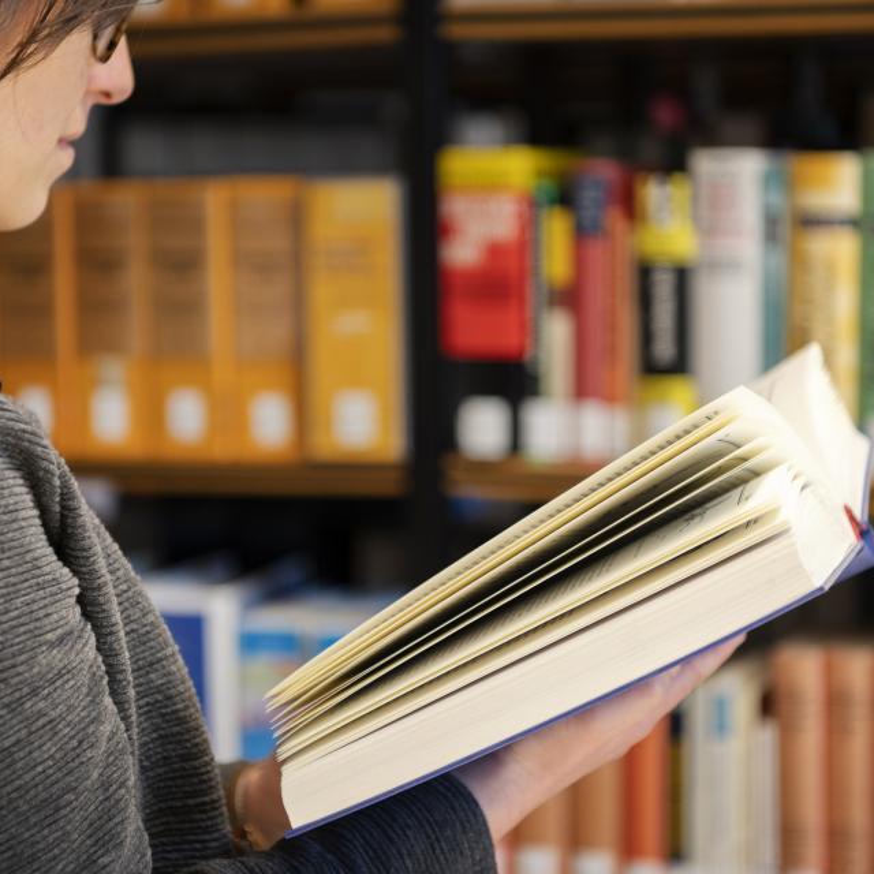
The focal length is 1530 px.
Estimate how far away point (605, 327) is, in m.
1.647
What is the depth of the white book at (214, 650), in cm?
181.1
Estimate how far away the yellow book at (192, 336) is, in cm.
180.6
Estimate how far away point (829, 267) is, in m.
1.591
